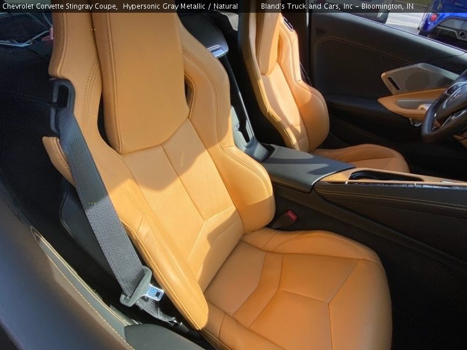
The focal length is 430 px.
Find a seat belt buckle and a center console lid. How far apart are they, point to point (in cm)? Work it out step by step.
Seat belt buckle: pixel (143, 290), depth: about 80.9 cm
Center console lid: pixel (299, 168), depth: about 126.6 cm
Difference in the image plane: about 43.7 cm
Depth difference = 126.6 - 80.9 = 45.7 cm
Total distance = sqrt(difference in the image plane^2 + depth difference^2) = sqrt(43.7^2 + 45.7^2) = 63.2 cm
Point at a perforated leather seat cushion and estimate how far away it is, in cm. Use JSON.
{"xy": [306, 314], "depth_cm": 100.5}
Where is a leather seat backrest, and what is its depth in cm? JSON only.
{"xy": [162, 145], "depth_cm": 95.6}
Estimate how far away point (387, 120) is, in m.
1.725
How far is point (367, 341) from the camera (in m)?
0.937
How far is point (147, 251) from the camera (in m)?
0.827
